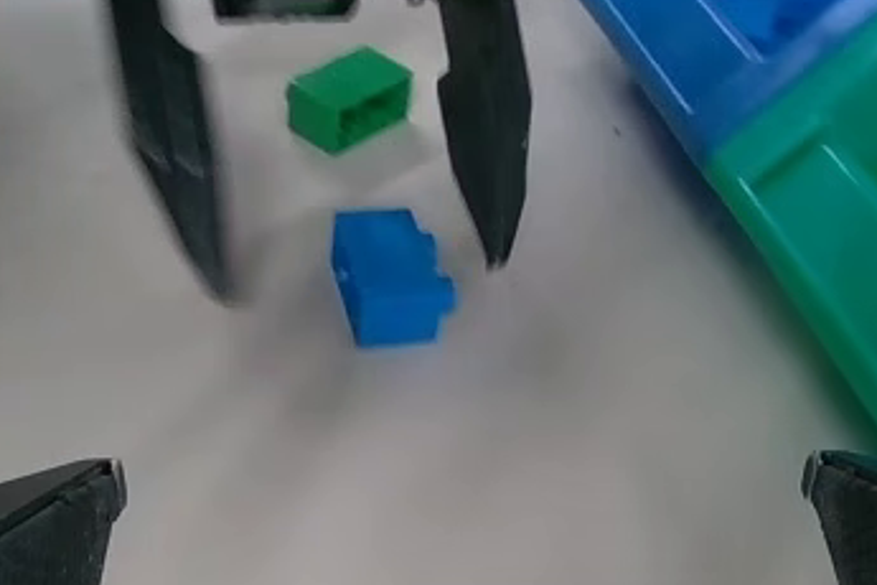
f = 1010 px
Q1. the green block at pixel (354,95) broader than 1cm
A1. Yep.

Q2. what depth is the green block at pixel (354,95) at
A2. 27.6cm.

